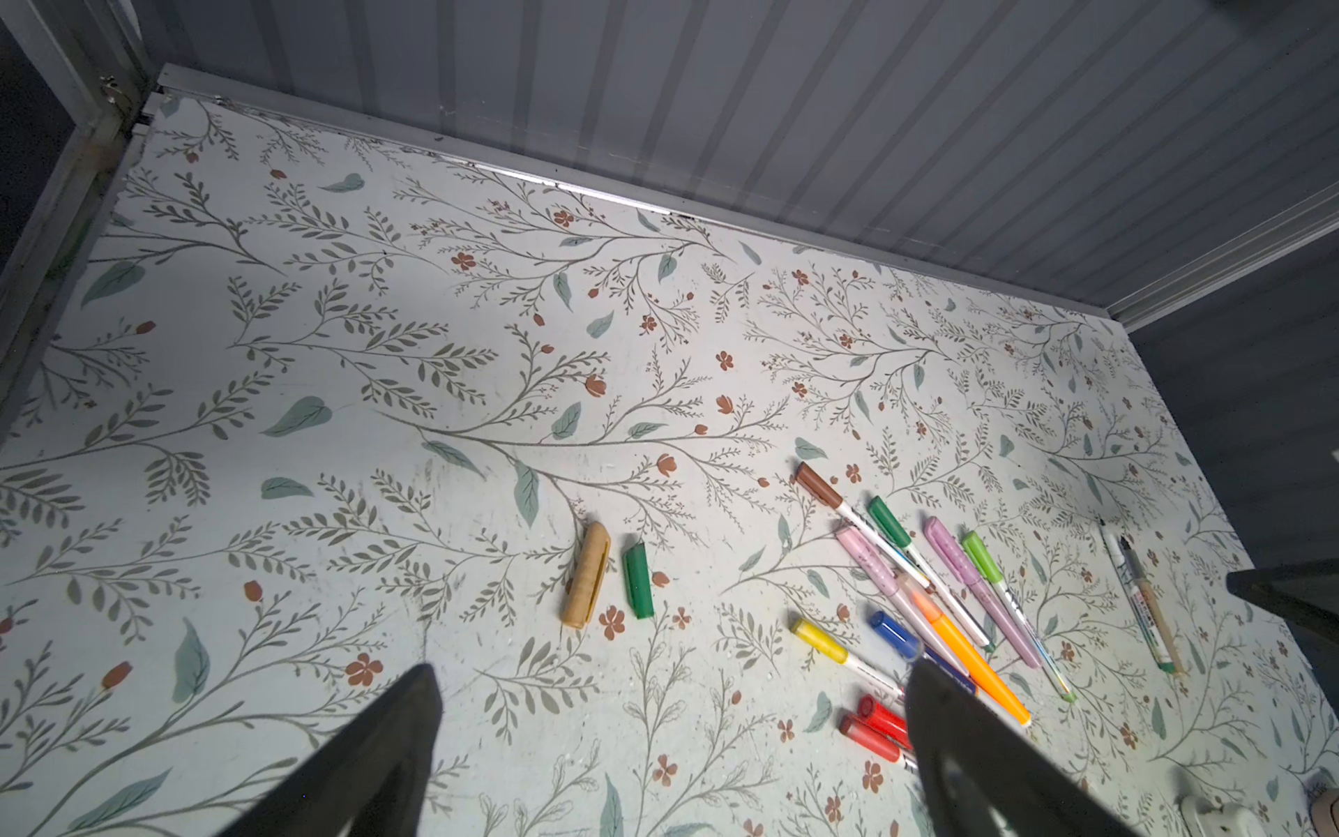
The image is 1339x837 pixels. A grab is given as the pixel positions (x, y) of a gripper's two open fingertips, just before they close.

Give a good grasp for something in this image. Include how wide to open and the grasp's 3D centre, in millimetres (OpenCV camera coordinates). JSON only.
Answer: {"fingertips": [[833, 684], [845, 635]], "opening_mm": 32, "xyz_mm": [118, 157, 327]}

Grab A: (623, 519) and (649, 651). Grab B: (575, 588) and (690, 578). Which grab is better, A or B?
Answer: A

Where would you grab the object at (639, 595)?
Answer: [[628, 517], [650, 653]]

